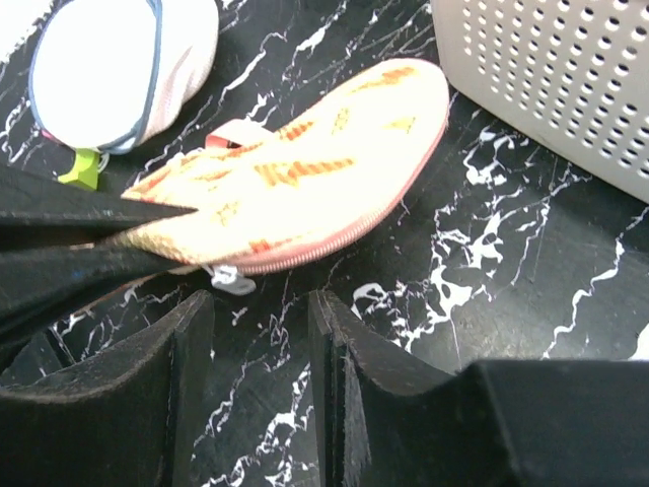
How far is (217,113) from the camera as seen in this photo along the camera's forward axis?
389mm

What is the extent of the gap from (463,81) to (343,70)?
0.345 ft

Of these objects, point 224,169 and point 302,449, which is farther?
point 302,449

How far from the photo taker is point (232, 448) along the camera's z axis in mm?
291

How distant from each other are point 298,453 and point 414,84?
0.751 feet

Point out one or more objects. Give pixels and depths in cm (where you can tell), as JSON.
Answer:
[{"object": "white basket", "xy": [583, 91], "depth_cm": 22.1}, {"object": "black marbled table", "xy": [482, 294], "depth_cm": 27.8}, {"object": "white mesh disc", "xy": [112, 61]}]

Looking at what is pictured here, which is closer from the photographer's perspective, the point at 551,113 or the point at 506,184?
the point at 551,113

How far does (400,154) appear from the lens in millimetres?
139

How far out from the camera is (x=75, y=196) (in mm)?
118

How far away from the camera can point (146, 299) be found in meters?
0.350

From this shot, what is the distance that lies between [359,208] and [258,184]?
0.135 ft

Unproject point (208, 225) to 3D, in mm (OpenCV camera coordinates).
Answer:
(-35, -5, 128)

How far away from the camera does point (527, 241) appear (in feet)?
0.921

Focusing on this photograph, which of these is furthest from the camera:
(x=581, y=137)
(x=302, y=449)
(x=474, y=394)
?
(x=302, y=449)

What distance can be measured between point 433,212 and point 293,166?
0.568 ft

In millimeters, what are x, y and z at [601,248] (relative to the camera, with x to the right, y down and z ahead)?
(159, 3, 268)

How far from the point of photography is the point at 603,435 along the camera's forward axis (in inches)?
1.29

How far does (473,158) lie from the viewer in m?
0.307
